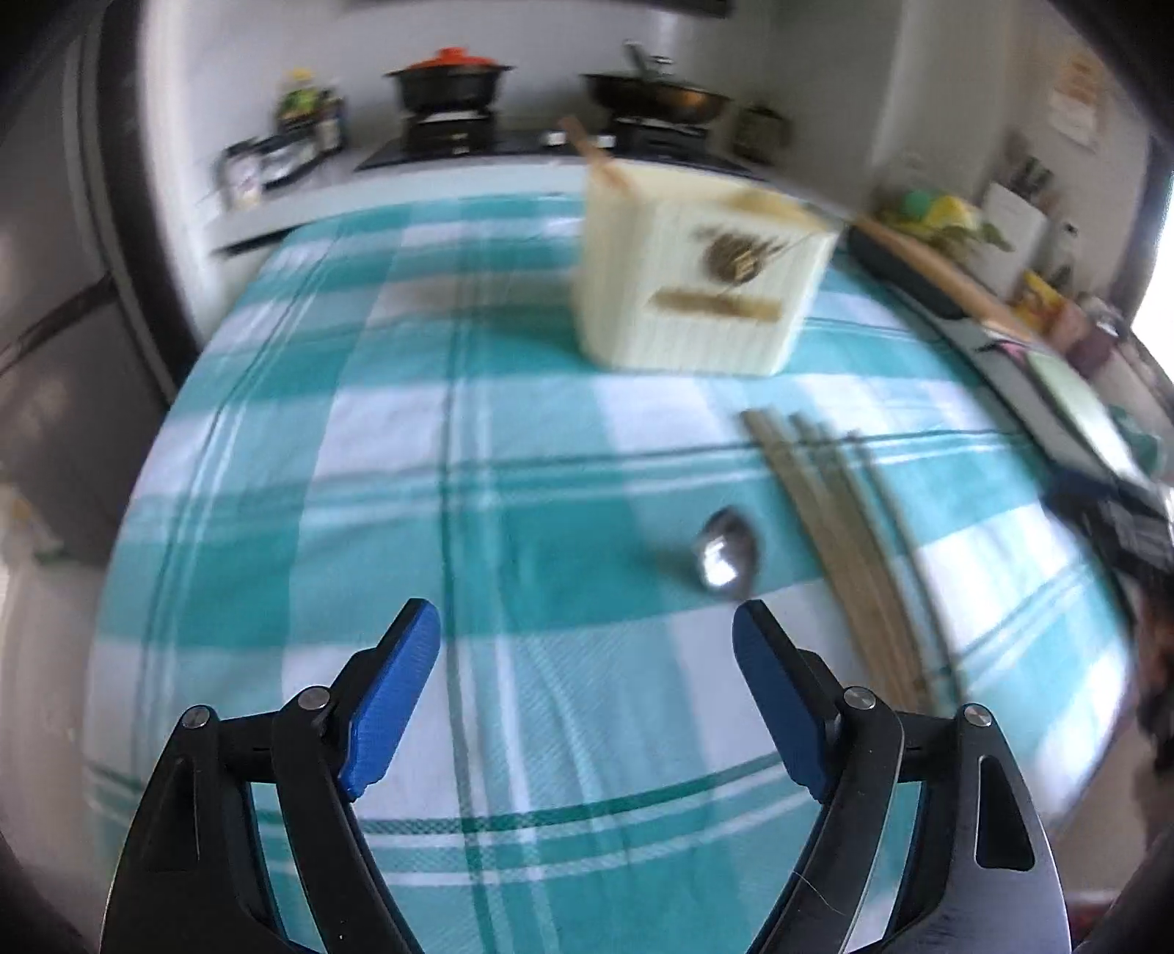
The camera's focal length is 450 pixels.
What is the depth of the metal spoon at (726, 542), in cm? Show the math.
Actual size ≈ 4.5 cm
Edge pixels: (726, 506), (726, 598)
Size in pixels = 598 − 506 = 92 px
Distance from the camera = focal length × actual size / size in pixels = 450 × 4.5 / 92 = 22.0 cm
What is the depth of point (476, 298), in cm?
36.6
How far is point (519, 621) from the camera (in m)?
0.192
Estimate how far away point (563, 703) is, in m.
0.171
